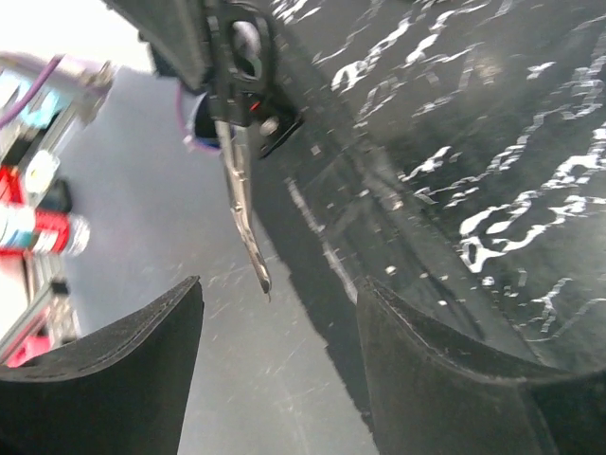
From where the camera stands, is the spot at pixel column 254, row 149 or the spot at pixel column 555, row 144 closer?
the spot at pixel column 555, row 144
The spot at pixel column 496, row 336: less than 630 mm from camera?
yes
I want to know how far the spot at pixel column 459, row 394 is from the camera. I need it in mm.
63 mm
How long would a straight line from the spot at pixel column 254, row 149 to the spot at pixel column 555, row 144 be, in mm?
297 mm
